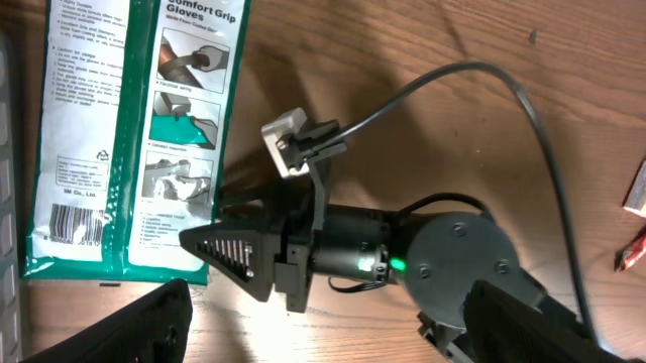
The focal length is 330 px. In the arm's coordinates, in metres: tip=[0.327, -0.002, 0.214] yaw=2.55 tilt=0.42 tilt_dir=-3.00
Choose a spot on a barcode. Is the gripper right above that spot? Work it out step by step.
Barcode: pixel (75, 222)
Going straight down, the gripper lands at: (248, 176)
Error right in the picture: about -0.139 m
Error up in the picture: about -0.030 m
Picture right, in the arm's axes = (cos(yaw), sin(yaw)) = (cos(2.55), sin(2.55)) = (-0.830, 0.558)
Picture up, in the arm's axes = (-sin(yaw), cos(yaw)) = (-0.558, -0.830)
Move = error right * picture right + error up * picture up = -0.139 * (-0.830, 0.558) + (-0.030) * (-0.558, -0.830) = (0.132, -0.053) m
New position = tip + move = (0.327, -0.002) + (0.132, -0.053) = (0.459, -0.055) m
Length of the move = sqrt(0.132^2 + (-0.053)^2) = 0.142 m
Lined up (within 0.02 m)? 0.142 >= 0.02, so no
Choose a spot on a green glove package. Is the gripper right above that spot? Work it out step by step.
Green glove package: pixel (142, 71)
Going straight down, the gripper lands at: (248, 176)
Error right in the picture: about -0.080 m
Error up in the picture: about 0.089 m
Picture right, in the arm's axes = (cos(yaw), sin(yaw)) = (cos(2.55), sin(2.55)) = (-0.830, 0.558)
Picture up, in the arm's axes = (-sin(yaw), cos(yaw)) = (-0.558, -0.830)
Move = error right * picture right + error up * picture up = -0.080 * (-0.830, 0.558) + 0.089 * (-0.558, -0.830) = (0.017, -0.119) m
New position = tip + move = (0.327, -0.002) + (0.017, -0.119) = (0.344, -0.121) m
Length of the move = sqrt(0.017^2 + (-0.119)^2) = 0.120 m
Lined up (within 0.02 m)? 0.120 >= 0.02, so no
